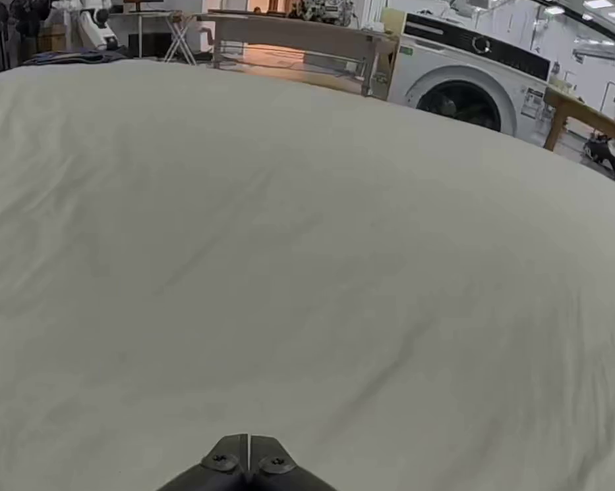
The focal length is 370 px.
Prompt: What's the camera depth reading for the surface at <533, 480>?
Response: 15.3cm

Prompt: How far is the surface at <219, 107> from where the picture was taken?
Response: 57.9cm

Prompt: What's the depth to the surface at <563, 285>?
Response: 31.7cm

